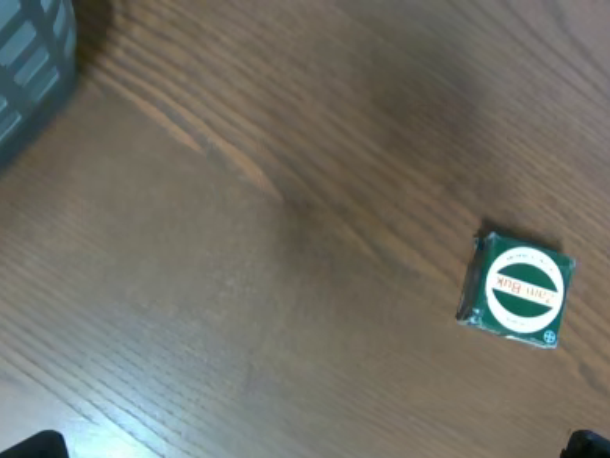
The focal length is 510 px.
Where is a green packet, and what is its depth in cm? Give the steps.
Location: (516, 283)
Endpoints: (503, 336), (530, 246)
Size in pixels = √((530 - 503)² + (336 - 246)²) = 94 px
Real size ≈ 6.2 cm
Distance = focal length · real size / size in pixels = 510 · 6.2 / 94 = 33.6 cm
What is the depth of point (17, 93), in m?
0.26
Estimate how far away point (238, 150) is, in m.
0.34
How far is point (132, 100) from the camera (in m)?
0.33
